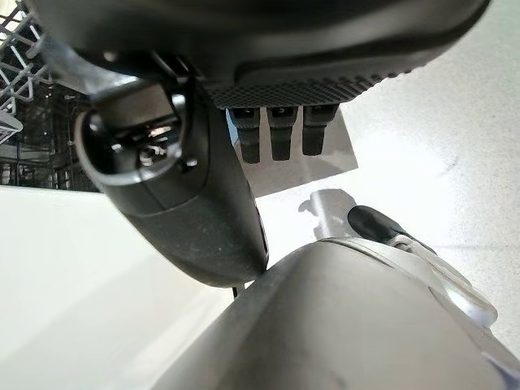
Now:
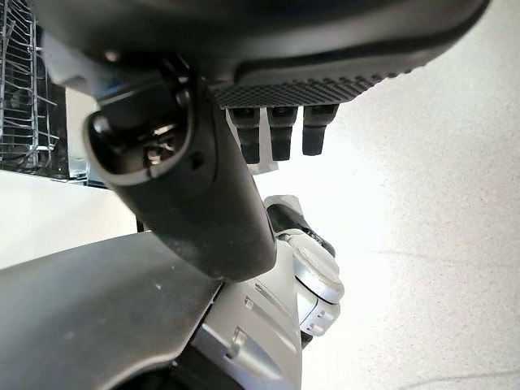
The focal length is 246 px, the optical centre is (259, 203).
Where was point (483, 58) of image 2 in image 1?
out of view
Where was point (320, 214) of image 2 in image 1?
[404, 209]
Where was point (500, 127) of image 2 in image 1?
out of view
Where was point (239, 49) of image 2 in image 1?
on the gripper
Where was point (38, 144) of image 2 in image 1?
hidden
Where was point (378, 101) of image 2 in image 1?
[467, 73]
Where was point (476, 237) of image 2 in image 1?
out of view
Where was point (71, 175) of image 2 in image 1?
hidden
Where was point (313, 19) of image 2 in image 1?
on the gripper
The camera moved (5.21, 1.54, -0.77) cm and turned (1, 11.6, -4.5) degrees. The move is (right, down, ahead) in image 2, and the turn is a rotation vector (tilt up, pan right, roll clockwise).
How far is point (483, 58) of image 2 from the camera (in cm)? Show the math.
In image 1: out of view, so can't triangulate
Estimated depth ~ 57.2 cm
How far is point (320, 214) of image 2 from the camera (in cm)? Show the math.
In image 1: (404, 209)
Lens distortion: small
Corrected for the turn = (404, 209) rotated by (-1, -11.6, 4.5) degrees = (342, 221)
Shift in x = 342 - 320 = 22 px
Pixels from centre = 342 - 259 = 83 px
Depth = (focal length * move right - pixels from centre * move ahead) / shift = (246 * 5.21 - 83 * (-0.77)) / 22 = (1281.66 - (-63.91)) / 22 = 1345.57 / 22 = 61.2 cm
